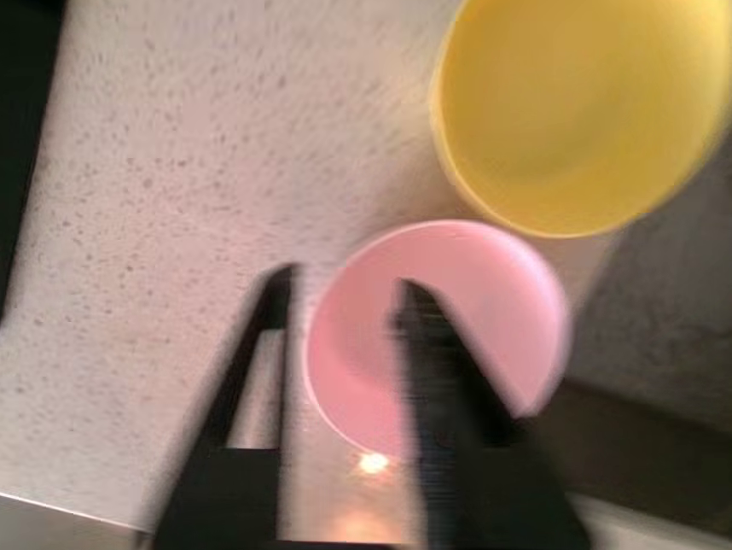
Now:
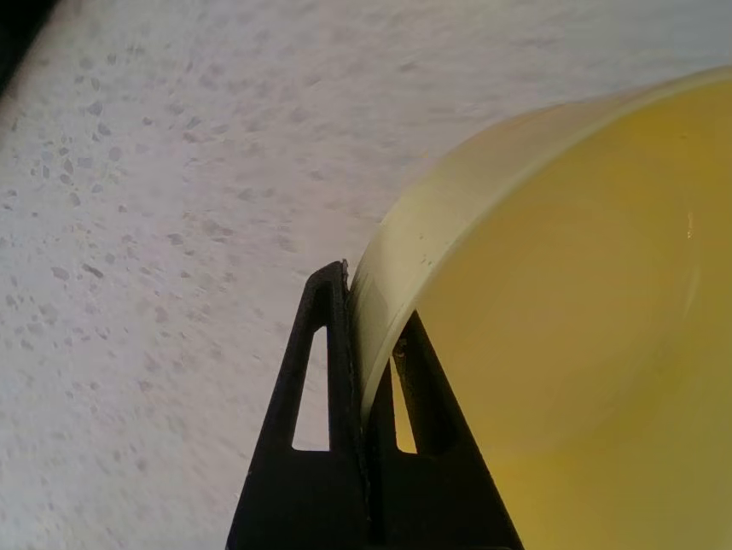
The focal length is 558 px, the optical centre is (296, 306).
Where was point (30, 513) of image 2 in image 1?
[187, 155]
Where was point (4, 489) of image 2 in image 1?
[165, 137]
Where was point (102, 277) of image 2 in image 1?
out of view
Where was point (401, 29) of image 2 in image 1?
out of view
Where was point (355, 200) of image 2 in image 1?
out of view
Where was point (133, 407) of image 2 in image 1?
[239, 38]
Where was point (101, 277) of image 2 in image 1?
out of view
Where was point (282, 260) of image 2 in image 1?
out of view
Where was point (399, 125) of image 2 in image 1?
out of view
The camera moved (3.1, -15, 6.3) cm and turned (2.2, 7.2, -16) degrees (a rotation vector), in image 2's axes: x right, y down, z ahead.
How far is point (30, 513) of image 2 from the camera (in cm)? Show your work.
In image 1: (187, 155)
Lens distortion: small
Without the rotation = (187, 155) rotated by (-2.2, -7.2, 16) degrees = (159, 139)
Shift in y = 139 − 513 = -374 px
Pixels from centre = 139 − 306 = -167 px
Depth = (focal length × move down − pixels from centre × move ahead) / shift = (558 × (-15) − (-167) × 6.3) / (-374) = (-8370 − (-1052.1)) / (-374) = -7317.9 / (-374) = 19.6 cm
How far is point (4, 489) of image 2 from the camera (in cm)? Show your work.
In image 1: (165, 137)
Lens distortion: small
Without the rotation = (165, 137) rotated by (-2.2, -7.2, 16) degrees = (142, 115)
Shift in y = 115 − 489 = -374 px
Pixels from centre = 115 − 306 = -191 px
Depth = (focal length × move down − pixels from centre × move ahead) / shift = (558 × (-15) − (-191) × 6.3) / (-374) = (-8370 − (-1203.3)) / (-374) = -7166.7 / (-374) = 19.2 cm
